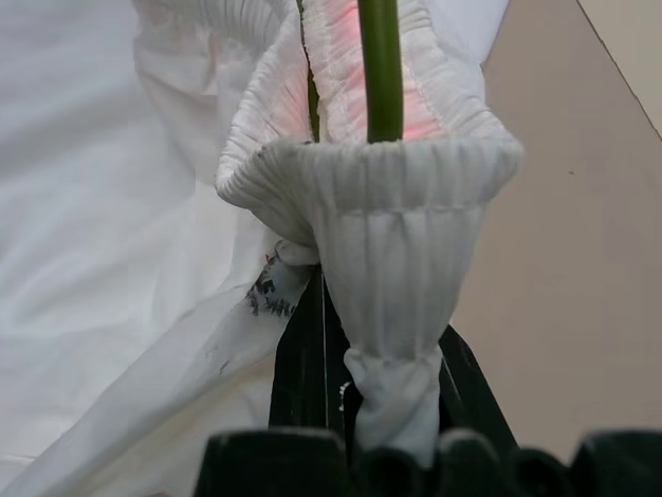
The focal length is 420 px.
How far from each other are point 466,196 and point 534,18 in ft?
0.868

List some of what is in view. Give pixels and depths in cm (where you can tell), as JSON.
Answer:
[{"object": "gathered hem", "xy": [383, 196], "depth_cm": 5.6}, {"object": "hanger wire", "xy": [379, 69]}]

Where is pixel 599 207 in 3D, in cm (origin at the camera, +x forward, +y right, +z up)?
(23.7, 15.2, 2.3)

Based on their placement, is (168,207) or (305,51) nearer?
(305,51)

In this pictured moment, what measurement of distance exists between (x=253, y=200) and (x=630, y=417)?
234 millimetres

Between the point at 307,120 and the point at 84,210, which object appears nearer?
the point at 307,120

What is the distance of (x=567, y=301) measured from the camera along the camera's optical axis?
0.217 metres

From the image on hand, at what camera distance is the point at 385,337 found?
0.201ft

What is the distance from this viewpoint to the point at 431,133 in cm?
7.3

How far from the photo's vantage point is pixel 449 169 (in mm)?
56

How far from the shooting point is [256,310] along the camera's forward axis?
9.9cm

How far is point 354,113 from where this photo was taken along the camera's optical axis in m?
0.078

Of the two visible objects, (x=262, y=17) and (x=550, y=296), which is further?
(x=550, y=296)

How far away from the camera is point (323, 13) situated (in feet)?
0.289

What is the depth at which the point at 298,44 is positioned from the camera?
9.2 centimetres

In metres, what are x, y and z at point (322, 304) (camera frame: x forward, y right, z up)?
(0.073, -0.001, -0.010)

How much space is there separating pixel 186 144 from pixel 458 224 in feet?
0.473

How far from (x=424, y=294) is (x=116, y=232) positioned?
15.3cm
